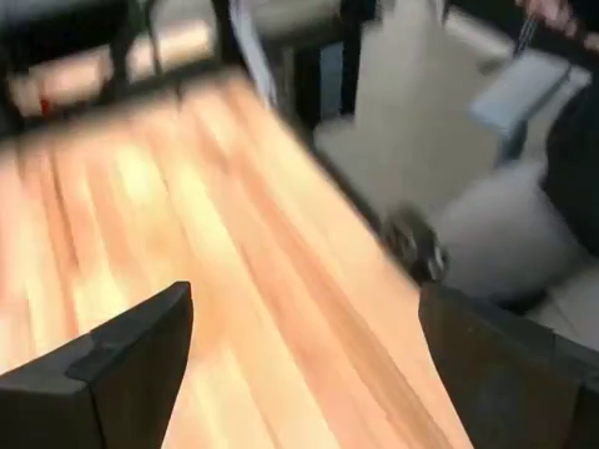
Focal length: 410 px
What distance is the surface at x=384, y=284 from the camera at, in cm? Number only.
41.5
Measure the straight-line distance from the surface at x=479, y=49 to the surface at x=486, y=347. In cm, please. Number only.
264.7
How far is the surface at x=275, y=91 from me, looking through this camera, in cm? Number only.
61.0
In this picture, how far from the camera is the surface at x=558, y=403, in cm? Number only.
6.4
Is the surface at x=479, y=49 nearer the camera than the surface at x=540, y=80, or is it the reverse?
surface at x=540, y=80
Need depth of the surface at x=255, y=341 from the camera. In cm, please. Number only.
38.1
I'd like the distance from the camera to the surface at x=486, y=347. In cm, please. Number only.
8.1
